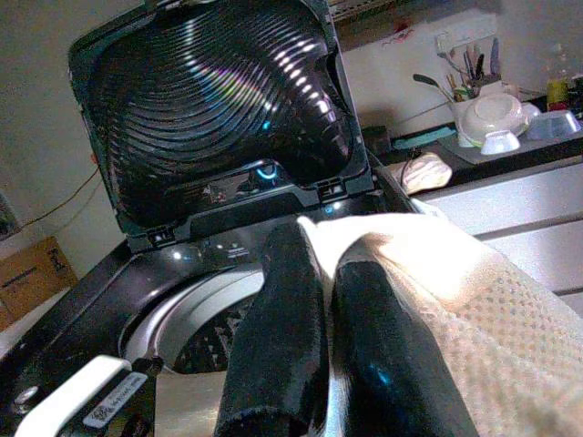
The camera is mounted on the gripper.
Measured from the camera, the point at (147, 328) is 640 millimetres away.
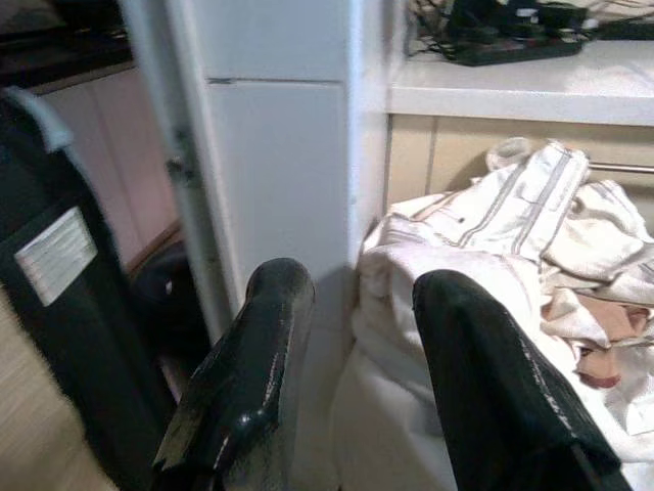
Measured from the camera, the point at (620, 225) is 417 millimetres away.
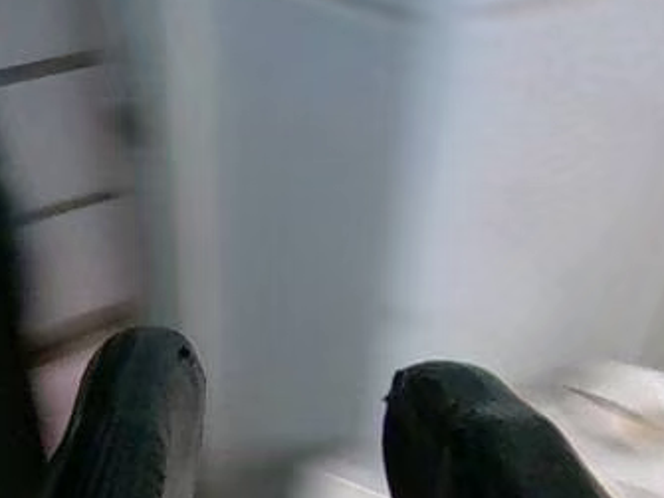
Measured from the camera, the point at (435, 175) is 257 millimetres away.
